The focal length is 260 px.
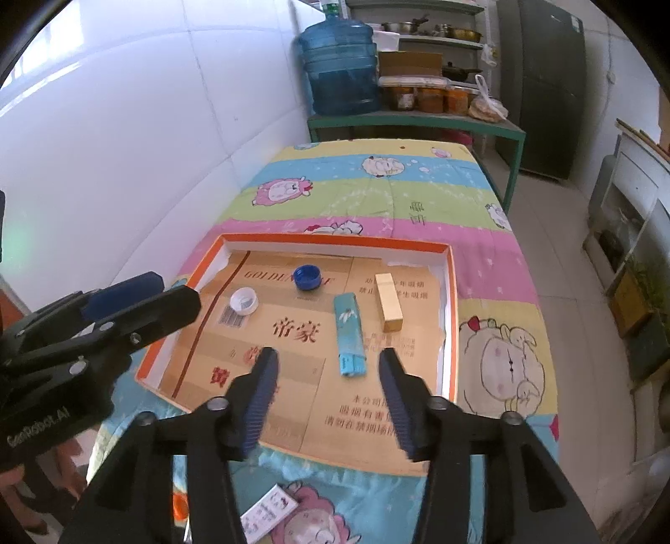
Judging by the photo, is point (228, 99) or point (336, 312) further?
point (228, 99)

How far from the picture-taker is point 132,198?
0.264 meters

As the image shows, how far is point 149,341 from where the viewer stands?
88 mm

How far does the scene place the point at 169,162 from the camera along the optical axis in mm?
315

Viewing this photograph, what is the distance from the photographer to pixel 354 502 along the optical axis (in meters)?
0.147

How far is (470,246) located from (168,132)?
1.558 feet

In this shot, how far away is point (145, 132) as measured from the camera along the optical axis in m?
0.252

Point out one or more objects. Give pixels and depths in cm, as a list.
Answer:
- sheep-print cloth (419, 201): 37.6 cm

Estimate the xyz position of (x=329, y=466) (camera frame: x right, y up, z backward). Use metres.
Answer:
(-0.001, -0.143, -0.168)

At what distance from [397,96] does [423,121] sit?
0.144 m

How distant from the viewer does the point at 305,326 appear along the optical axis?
0.827 feet

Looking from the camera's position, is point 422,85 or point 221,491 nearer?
point 221,491

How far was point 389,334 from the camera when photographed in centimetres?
23.6

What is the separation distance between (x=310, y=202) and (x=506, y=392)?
38.2 centimetres

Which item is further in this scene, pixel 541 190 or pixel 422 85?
pixel 541 190

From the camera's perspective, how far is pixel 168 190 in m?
0.326

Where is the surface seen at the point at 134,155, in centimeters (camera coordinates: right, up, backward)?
(-27.2, 18.1, -24.6)

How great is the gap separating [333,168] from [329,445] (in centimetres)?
48.2
